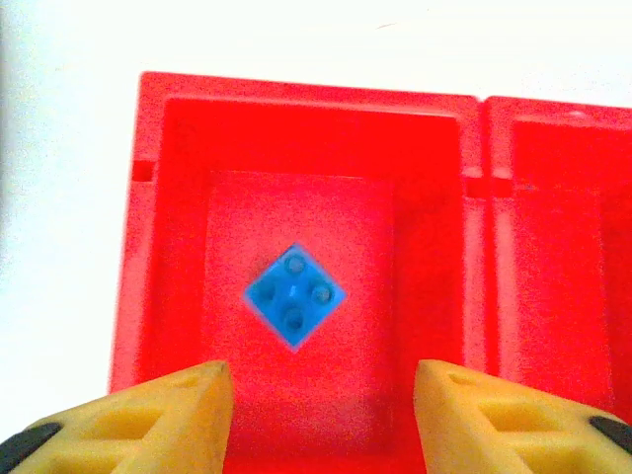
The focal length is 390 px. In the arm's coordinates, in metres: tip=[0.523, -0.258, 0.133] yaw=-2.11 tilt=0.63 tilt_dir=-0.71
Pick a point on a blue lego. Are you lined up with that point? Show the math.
Blue lego: pixel (294, 293)
Where the gripper would land if it went straight down: (303, 351)
Error right in the image ≈ -0.003 m
Error up in the image ≈ 0.023 m
Image right, in the arm's axes = (cos(yaw), sin(yaw)) = (cos(-2.11), sin(-2.11)) = (-0.513, -0.858)
Image up, in the arm's axes = (-sin(yaw), cos(yaw)) = (0.858, -0.513)
Move = error right × image right + error up × image up = -0.003 × (-0.513, -0.858) + 0.023 × (0.858, -0.513) = (0.021, -0.009) m
Goal = tip + move = (0.523, -0.258) + (0.021, -0.009) = (0.544, -0.267) m
Distance to move = √(0.021² + (-0.009)²) = 0.023 m
Lined up (within 0.02 m)? 0.023 ≥ 0.02, so no
